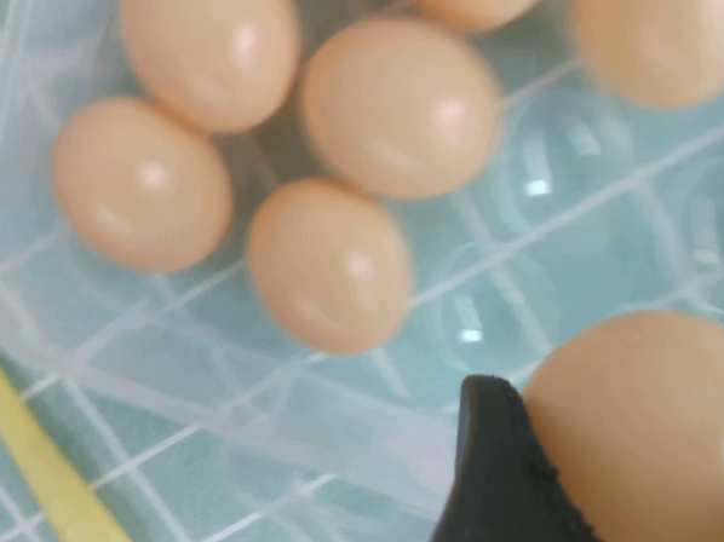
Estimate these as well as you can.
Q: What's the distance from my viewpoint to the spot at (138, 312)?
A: approx. 25.2 cm
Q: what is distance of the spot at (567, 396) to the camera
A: approx. 12.3 cm
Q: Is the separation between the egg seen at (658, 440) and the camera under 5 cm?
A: no
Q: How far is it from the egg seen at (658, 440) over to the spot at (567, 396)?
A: approx. 1.5 cm
